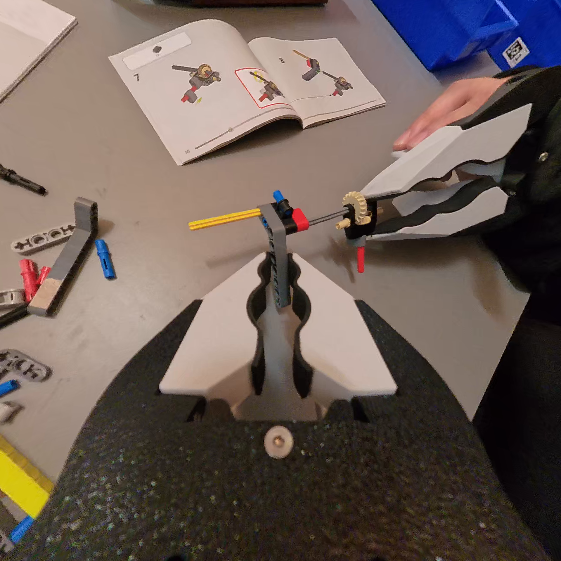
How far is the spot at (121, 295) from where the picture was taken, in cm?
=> 14.1 cm
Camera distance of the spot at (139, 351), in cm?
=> 7.5 cm
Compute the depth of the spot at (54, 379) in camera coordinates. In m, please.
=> 0.120 m
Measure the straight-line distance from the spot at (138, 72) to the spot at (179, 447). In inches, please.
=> 9.9 in
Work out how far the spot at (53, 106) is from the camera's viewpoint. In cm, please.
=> 15.8 cm
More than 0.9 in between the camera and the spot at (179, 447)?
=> yep
